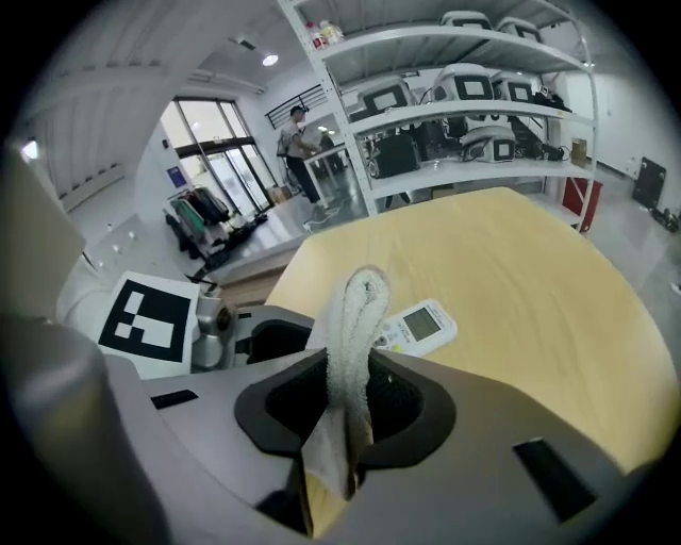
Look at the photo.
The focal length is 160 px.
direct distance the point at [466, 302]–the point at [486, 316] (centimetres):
2.7
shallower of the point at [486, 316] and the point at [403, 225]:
point at [486, 316]
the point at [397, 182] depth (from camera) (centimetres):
84.0
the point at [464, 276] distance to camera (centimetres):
18.1
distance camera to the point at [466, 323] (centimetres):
14.0
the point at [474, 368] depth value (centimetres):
10.7
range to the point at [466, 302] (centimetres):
15.6
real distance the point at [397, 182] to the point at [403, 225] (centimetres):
68.0
